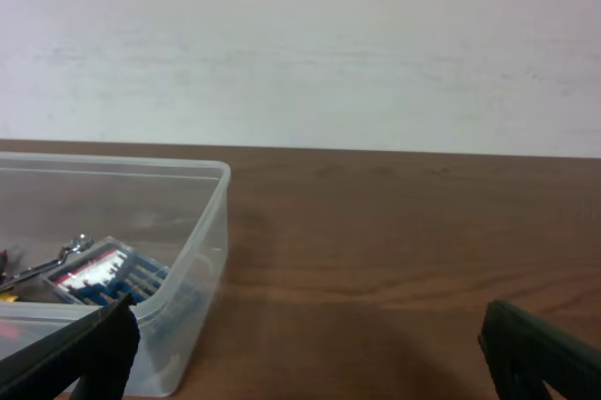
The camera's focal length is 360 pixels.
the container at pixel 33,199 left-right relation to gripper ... left
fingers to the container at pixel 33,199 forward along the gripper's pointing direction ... 0.25 meters
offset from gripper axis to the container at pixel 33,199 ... 0.27 meters left; 0.08 meters down
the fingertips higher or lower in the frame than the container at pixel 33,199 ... lower
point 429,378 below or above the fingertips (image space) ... below
